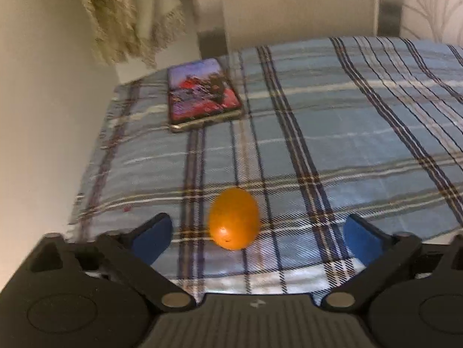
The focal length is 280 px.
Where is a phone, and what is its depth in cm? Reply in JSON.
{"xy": [202, 96], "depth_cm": 30.4}
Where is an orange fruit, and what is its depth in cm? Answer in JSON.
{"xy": [233, 220], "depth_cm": 15.2}
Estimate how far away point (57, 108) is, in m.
0.277
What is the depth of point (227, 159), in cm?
22.9
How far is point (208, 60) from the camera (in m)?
0.387
